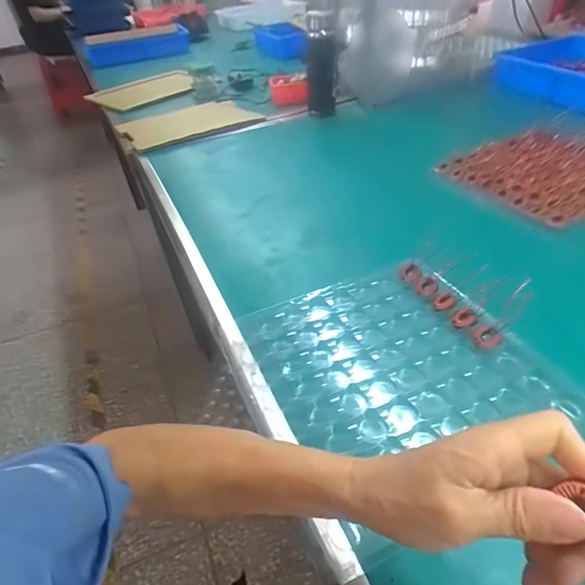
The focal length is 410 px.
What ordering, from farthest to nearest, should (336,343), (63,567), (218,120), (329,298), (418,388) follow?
(218,120) > (329,298) > (336,343) > (418,388) > (63,567)

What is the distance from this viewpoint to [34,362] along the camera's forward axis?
1.406 meters

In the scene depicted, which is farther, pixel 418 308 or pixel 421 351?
pixel 418 308

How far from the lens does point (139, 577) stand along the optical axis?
0.925 meters

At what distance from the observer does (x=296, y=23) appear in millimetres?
1675

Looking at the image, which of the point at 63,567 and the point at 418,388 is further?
the point at 418,388

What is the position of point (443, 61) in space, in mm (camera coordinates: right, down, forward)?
(424, -647, 1175)

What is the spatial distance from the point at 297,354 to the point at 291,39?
1618 millimetres

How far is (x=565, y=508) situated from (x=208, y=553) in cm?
98.8

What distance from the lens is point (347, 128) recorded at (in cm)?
111.3

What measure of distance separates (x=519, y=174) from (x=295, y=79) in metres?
0.744

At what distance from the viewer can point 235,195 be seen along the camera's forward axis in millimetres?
805

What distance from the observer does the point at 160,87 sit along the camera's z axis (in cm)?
138.4

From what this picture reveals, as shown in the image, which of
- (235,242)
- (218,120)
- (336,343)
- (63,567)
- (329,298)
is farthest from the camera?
(218,120)

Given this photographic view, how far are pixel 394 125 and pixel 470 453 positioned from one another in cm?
110.4

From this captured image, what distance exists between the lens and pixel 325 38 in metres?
1.061

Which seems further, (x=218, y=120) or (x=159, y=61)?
(x=159, y=61)

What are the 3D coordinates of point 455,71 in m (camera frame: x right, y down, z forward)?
(0.477, -0.647, 1.224)

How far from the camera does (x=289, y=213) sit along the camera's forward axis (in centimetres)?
72.4

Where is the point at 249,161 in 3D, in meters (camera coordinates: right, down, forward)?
(-0.091, -0.280, 0.890)

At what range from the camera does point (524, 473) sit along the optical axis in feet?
0.686

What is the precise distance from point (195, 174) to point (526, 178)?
62.8 cm

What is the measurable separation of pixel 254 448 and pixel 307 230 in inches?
17.43
